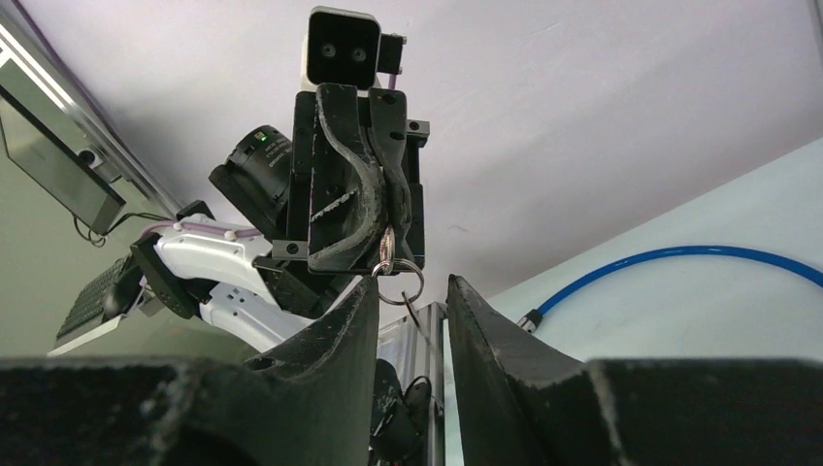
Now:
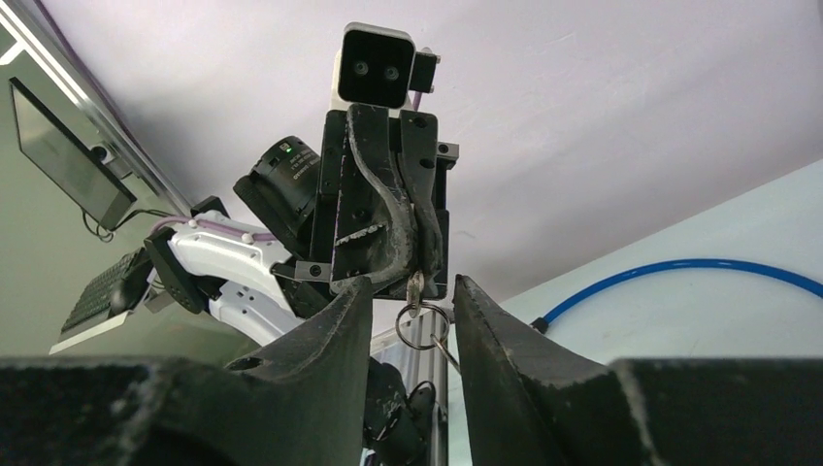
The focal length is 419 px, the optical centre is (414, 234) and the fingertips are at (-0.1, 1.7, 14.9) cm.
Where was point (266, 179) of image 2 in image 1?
[242, 168]
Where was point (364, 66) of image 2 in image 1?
[331, 49]
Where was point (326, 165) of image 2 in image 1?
[298, 145]
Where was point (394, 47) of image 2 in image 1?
[360, 28]
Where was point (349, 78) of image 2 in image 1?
[317, 61]
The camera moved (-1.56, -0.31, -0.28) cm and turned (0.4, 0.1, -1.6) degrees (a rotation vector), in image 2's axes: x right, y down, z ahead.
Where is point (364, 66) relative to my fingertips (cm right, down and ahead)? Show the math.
Same point in image 1: (331, 49)
Lens distortion: small
Corrected for the turn = (331, 49) rotated by (-0.4, -0.1, 1.6) degrees = (336, 50)
Shift in x = 336 - 364 = -28 px
Pixels from centre = 336 - 414 = -78 px
Depth = (focal length × move right - pixels from centre × move ahead) / shift = (419 × (-1.56) - (-78) × (-0.28)) / (-28) = (-653.64 - 21.84) / (-28) = -675.48 / (-28) = 24.1 cm
Right of the camera = (x - centre x) × depth / focal length = (364 - 414) × 24.1 / 419 = -2.9 cm
Down from the camera = (y - centre y) × depth / focal length = (66 - 234) × 24.1 / 419 = -9.7 cm
Offset = (right, down, depth) - fingertips = (-2.9, -9.7, 24.1) - (-0.1, 1.7, 14.9) = (-2.8, -11.4, 9.2) cm
Between the fingers? no
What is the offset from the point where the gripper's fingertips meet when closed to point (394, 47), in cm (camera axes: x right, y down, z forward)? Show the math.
Same point in image 1: (360, 28)
Lens distortion: small
Corrected for the turn = (360, 28) rotated by (-0.4, -0.1, 1.6) degrees = (365, 30)
Shift in x = 365 - 394 = -29 px
Pixels from centre = 365 - 414 = -49 px
Depth = (focal length × move right - pixels from centre × move ahead) / shift = (419 × (-1.56) - (-49) × (-0.28)) / (-29) = (-653.64 - 13.72) / (-29) = -667.36 / (-29) = 23.0 cm
Right of the camera = (x - centre x) × depth / focal length = (394 - 414) × 23.0 / 419 = -1.1 cm
Down from the camera = (y - centre y) × depth / focal length = (47 - 234) × 23.0 / 419 = -10.3 cm
Offset = (right, down, depth) - fingertips = (-1.1, -10.3, 23.0) - (-0.1, 1.7, 14.9) = (-1.0, -12.0, 8.1) cm
Between the fingers? no
